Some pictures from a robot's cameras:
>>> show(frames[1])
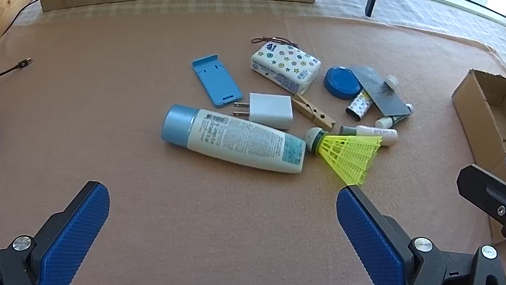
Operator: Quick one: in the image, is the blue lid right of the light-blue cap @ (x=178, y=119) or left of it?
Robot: right
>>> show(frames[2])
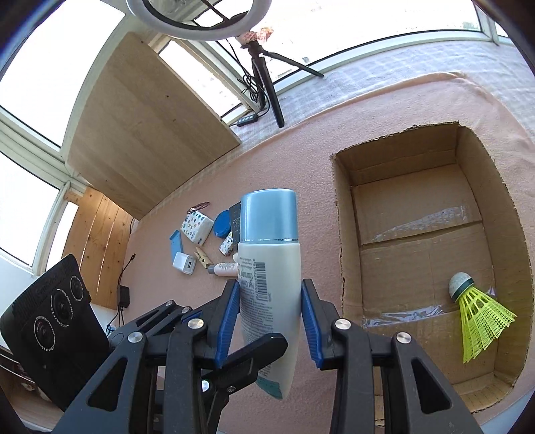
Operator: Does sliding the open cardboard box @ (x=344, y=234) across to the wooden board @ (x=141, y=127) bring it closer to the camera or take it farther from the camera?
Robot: farther
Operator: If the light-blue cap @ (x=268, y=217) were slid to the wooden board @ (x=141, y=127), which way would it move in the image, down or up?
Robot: up
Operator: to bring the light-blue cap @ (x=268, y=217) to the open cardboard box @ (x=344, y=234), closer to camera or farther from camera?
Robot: farther
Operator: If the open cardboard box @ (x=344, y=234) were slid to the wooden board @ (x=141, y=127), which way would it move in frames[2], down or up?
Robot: up
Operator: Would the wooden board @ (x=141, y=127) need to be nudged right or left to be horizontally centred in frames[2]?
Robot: right
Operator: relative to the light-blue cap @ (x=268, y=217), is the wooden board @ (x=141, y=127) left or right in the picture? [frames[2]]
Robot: left
